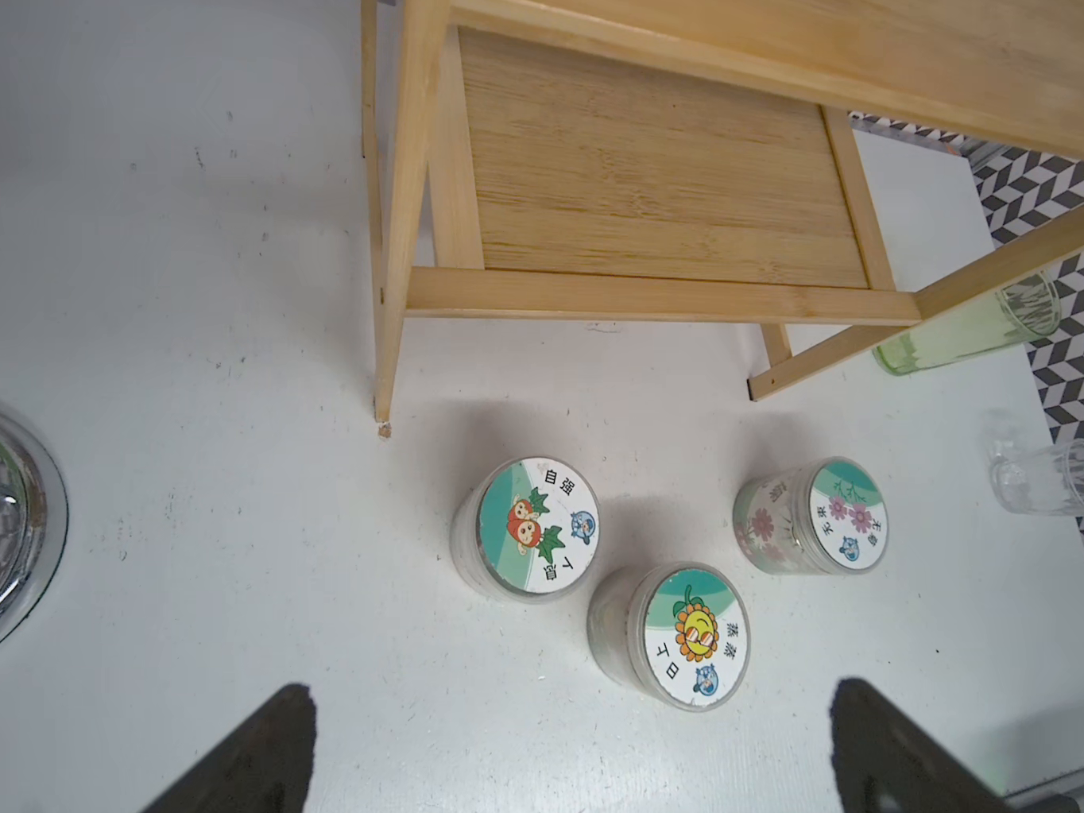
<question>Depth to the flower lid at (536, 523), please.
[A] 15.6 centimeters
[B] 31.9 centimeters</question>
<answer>B</answer>
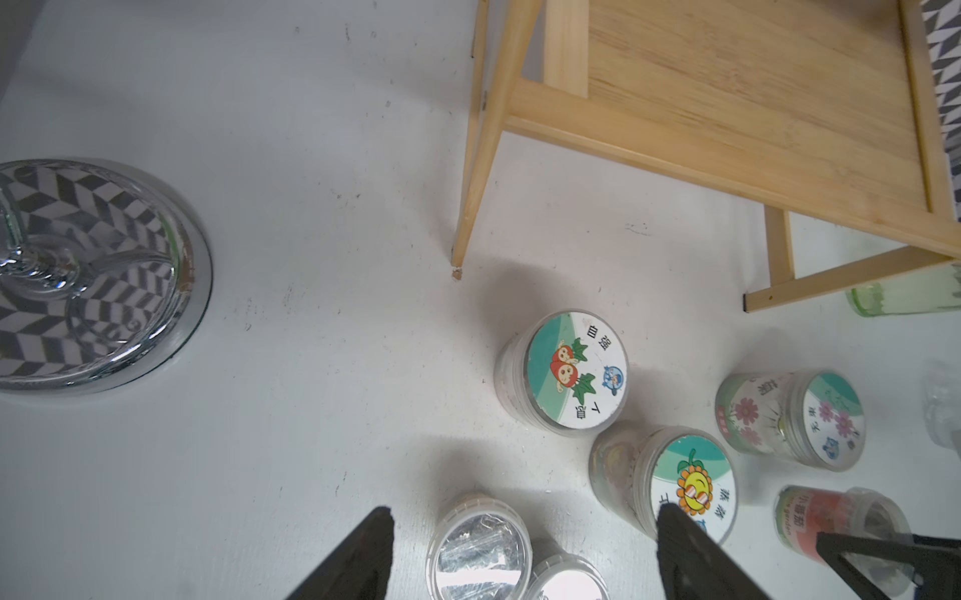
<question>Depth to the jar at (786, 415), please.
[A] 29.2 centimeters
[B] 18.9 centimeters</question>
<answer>A</answer>
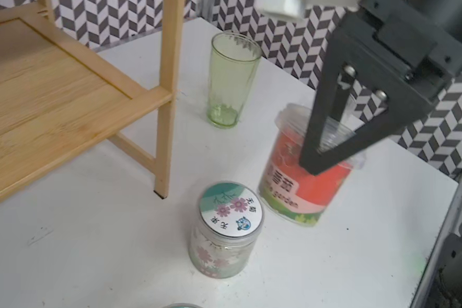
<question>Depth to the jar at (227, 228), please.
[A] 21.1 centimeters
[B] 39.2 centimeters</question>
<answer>B</answer>
